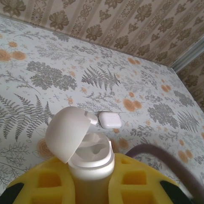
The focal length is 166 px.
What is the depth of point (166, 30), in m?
0.710
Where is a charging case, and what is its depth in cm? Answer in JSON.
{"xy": [93, 159], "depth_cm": 6.8}
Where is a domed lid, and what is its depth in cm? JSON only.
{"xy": [65, 132], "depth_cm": 6.8}
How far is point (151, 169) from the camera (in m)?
0.070
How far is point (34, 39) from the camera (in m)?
0.465
